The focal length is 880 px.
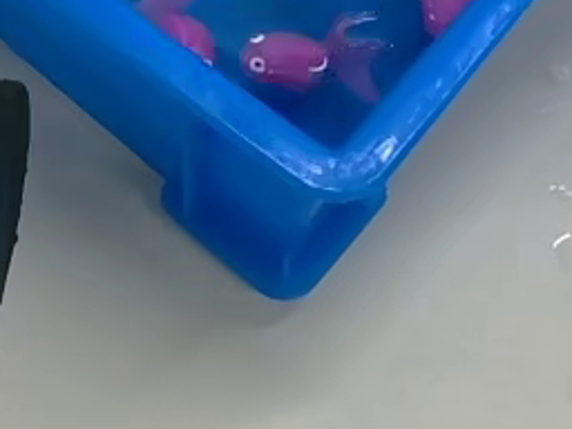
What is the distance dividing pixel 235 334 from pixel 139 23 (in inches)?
3.96

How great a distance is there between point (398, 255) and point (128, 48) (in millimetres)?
115

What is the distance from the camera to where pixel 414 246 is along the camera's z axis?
254mm

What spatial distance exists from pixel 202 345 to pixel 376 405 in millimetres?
49

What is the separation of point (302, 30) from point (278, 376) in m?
0.10

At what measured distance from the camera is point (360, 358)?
0.794 ft

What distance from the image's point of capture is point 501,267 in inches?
10.06

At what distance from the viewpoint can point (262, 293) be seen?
9.63 inches

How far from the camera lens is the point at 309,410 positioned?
235 mm

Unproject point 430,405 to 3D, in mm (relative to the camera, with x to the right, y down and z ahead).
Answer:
(38, 51, 240)

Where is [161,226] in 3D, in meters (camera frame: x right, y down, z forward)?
(-0.035, 0.003, 0.246)

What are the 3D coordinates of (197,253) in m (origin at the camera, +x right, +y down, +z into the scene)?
(-0.025, 0.011, 0.246)

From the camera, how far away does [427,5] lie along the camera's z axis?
0.26m

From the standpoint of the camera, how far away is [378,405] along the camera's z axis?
0.781 ft

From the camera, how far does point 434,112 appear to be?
0.575 feet

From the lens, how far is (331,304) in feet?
0.81
